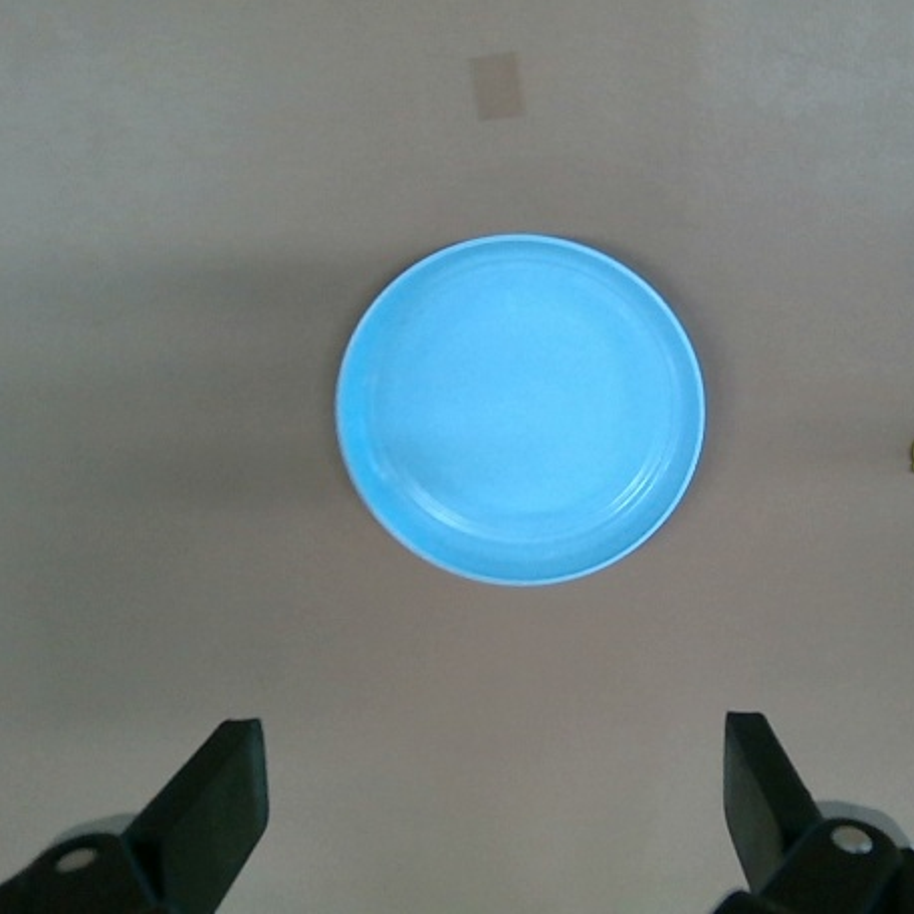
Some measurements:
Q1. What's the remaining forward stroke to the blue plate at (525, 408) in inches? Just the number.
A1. 11.0

